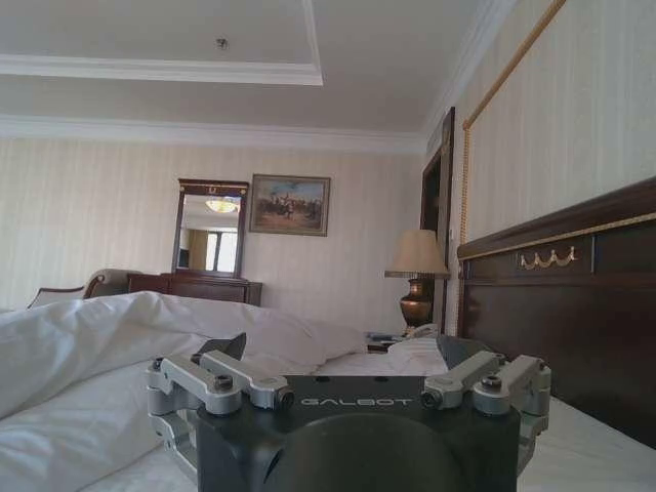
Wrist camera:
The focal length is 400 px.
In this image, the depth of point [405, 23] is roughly 237 centimeters.
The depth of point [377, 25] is 241 centimeters.
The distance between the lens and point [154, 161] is 422 centimeters.
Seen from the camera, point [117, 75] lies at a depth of 326 centimeters.
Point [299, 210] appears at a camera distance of 406 centimeters.
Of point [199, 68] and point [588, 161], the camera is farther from point [199, 68].
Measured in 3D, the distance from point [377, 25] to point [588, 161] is 174 centimeters.
